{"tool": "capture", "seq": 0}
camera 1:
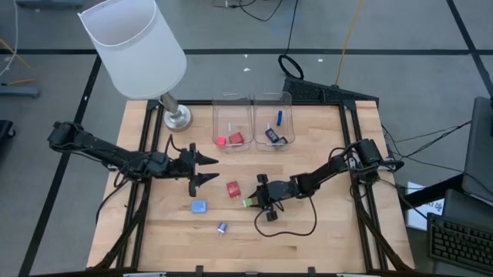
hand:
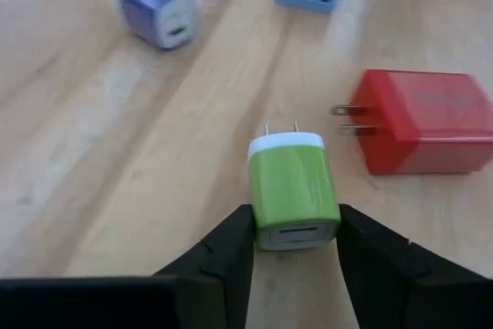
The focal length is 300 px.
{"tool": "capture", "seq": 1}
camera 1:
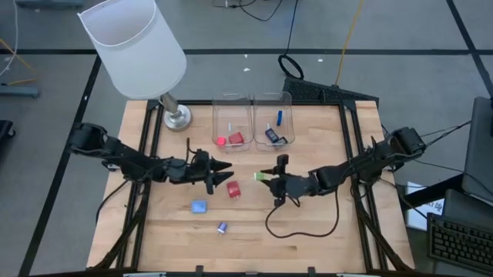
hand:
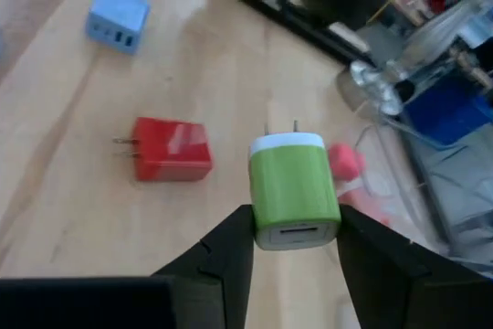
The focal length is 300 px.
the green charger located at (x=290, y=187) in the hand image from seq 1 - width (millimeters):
27
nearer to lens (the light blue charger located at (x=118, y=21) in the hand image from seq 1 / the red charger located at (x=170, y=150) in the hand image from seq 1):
red charger
